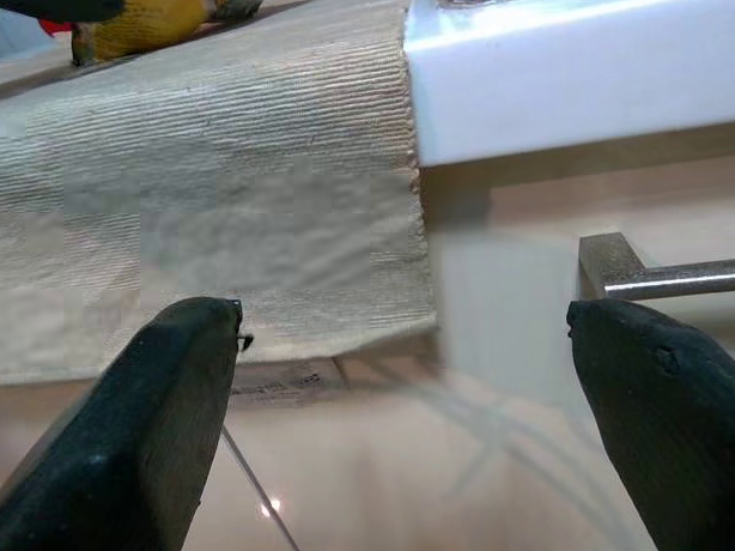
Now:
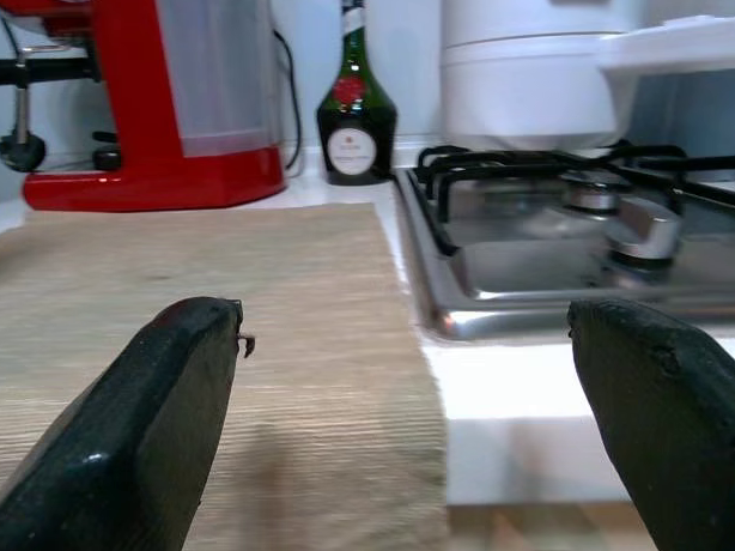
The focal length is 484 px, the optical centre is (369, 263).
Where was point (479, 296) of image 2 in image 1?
out of view
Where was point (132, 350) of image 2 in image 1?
on the gripper
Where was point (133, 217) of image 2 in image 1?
hidden
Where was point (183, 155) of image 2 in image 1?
out of view
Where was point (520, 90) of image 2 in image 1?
out of view
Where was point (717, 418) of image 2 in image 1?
on the gripper
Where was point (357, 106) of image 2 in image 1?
out of view
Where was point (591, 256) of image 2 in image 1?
out of view
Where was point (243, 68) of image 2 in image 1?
out of view
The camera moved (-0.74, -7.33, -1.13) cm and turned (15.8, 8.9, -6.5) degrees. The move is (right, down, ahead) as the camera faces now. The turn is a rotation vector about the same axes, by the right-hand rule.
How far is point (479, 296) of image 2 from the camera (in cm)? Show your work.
Same point in image 1: out of view, so can't triangulate
Estimated depth ≈ 19.4 cm
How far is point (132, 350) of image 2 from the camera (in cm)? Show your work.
Same point in image 1: it moves with the camera, so can't triangulate
Estimated depth ≈ 7.0 cm
